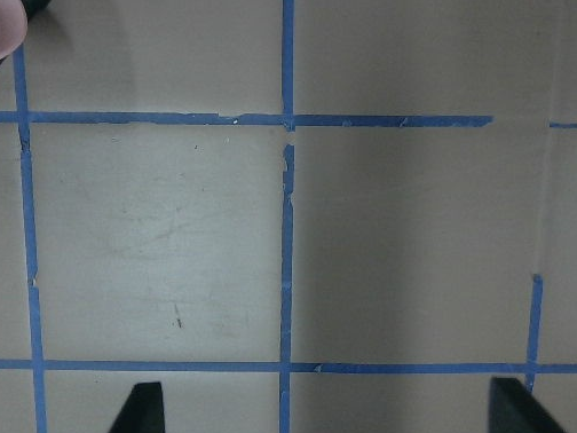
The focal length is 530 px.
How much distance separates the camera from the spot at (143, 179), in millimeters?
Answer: 483
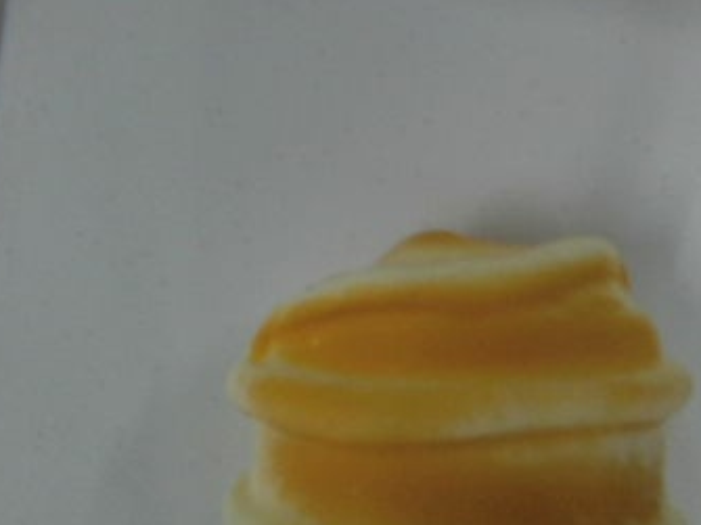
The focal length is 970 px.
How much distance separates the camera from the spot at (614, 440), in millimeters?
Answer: 127
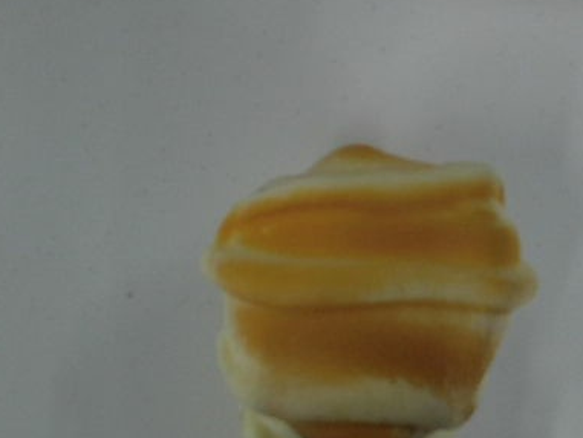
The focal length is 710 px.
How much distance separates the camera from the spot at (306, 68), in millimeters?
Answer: 174
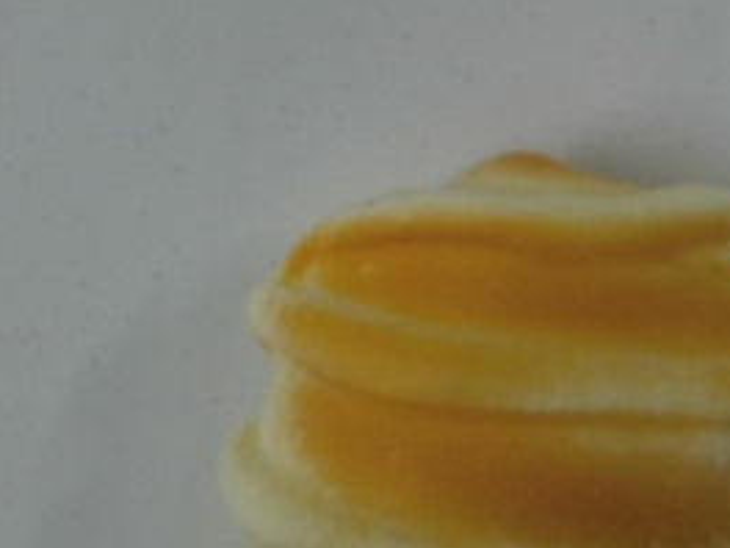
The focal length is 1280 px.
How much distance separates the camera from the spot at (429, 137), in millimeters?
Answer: 167
